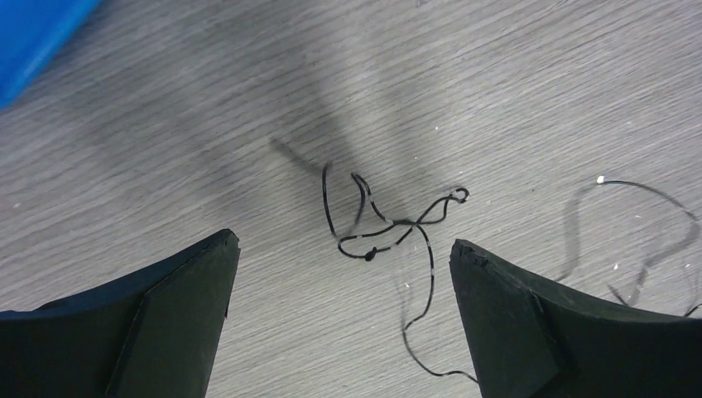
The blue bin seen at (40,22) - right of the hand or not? No
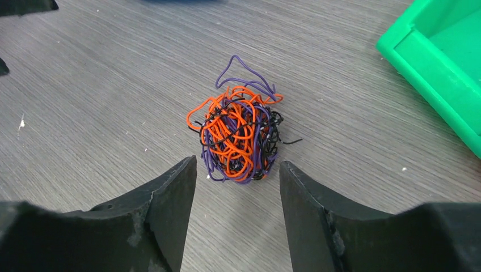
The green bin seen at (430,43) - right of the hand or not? Yes
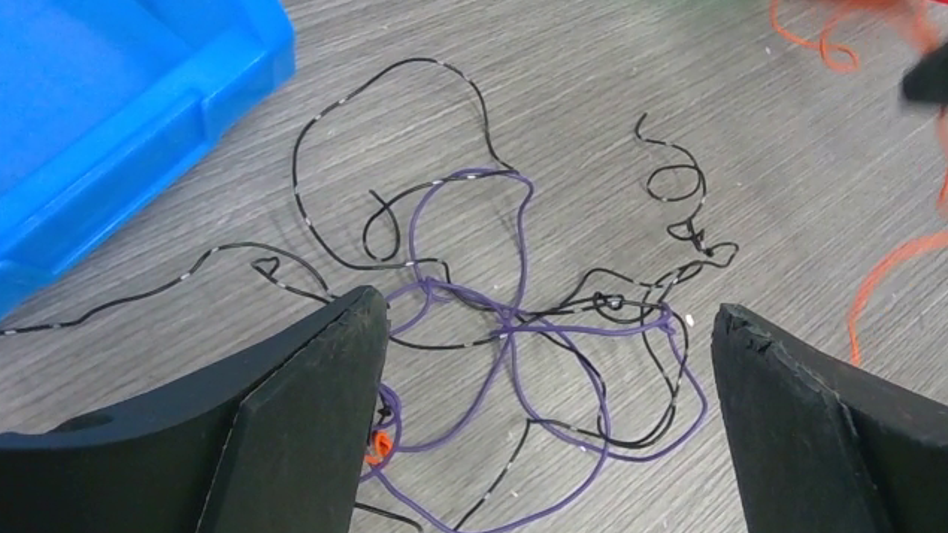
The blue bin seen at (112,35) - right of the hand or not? No
